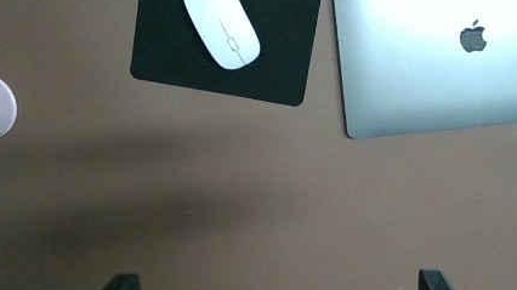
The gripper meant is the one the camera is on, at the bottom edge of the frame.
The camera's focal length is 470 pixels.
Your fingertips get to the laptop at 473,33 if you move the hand 19.2 cm right, 11.0 cm up and 37.7 cm forward.
